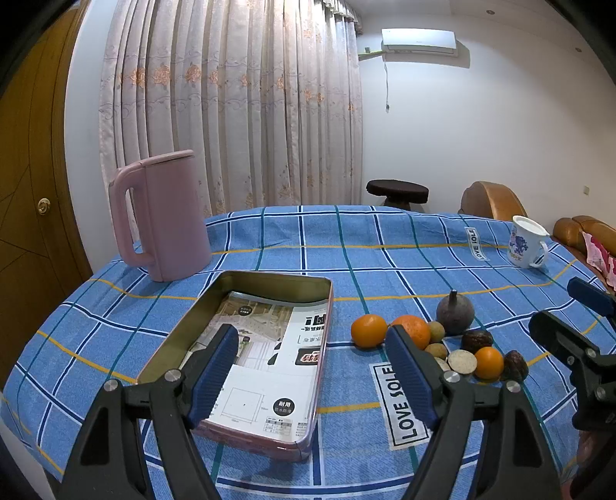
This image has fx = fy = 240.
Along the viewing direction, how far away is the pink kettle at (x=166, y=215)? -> 32.5 cm
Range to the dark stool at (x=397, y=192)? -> 196.6 cm
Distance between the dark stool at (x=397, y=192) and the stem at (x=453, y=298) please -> 196.2 cm
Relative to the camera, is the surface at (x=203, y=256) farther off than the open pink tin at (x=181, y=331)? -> yep
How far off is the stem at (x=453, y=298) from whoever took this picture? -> 23.6 cm
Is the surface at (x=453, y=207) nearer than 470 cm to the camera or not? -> yep
